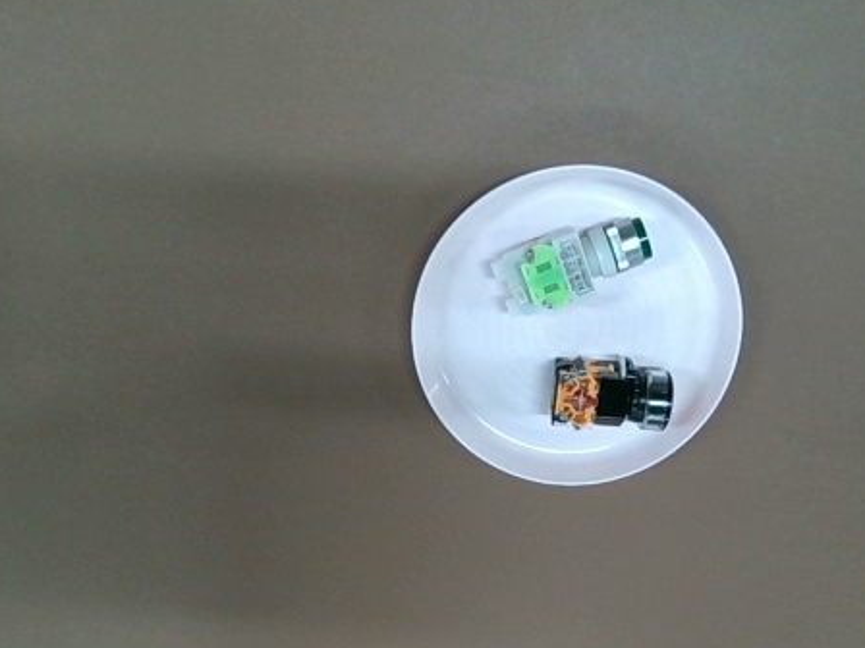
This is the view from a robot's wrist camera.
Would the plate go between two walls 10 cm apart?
nope

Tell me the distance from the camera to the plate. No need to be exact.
43 cm

